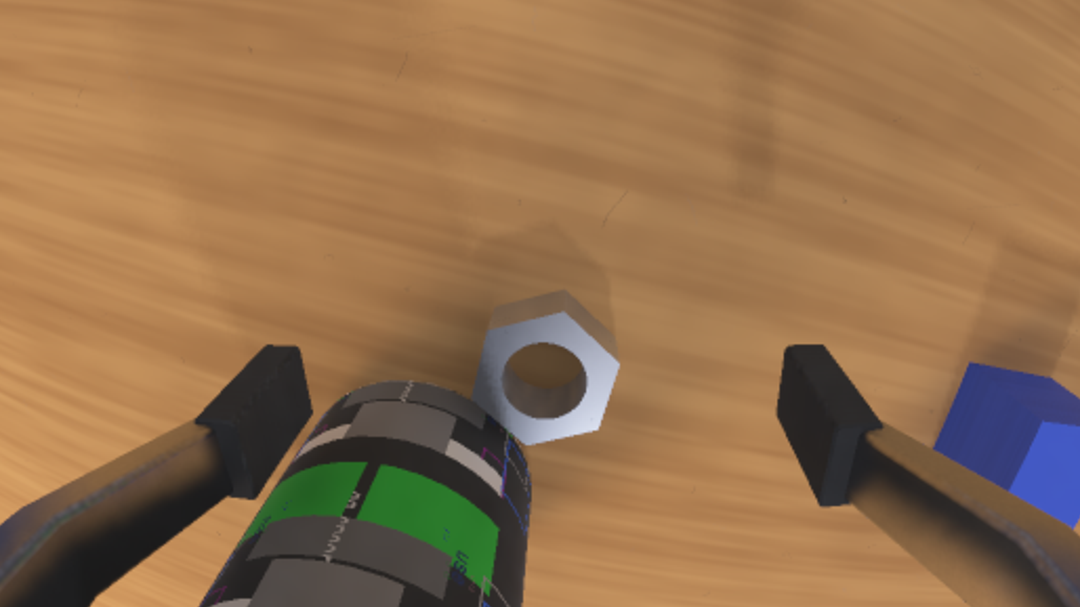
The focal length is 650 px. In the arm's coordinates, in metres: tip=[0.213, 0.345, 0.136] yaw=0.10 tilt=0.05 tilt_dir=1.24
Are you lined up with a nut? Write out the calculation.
Nut: at (534, 402)
Spot straight below the gripper: (544, 320)
Offset right in the picture ≈ -0.003 m
Offset up in the picture ≈ -0.020 m
Picture right, in the arm's axes = (cos(yaw), sin(yaw)) = (cos(0.10), sin(0.10)) = (0.995, 0.100)
Picture up, in the arm's axes = (-sin(yaw), cos(yaw)) = (-0.100, 0.995)
Move = offset right * picture right + offset up * picture up = -0.003 * (0.995, 0.100) + (-0.020) * (-0.100, 0.995) = (-0.001, -0.020) m
Target = tip + move = (0.213, 0.345) + (-0.001, -0.020) = (0.212, 0.325) m
Length of the move = sqrt((-0.001)^2 + (-0.020)^2) = 0.02002 m
Lined up (within 0.02 m)? 0.02002 >= 0.02, so no
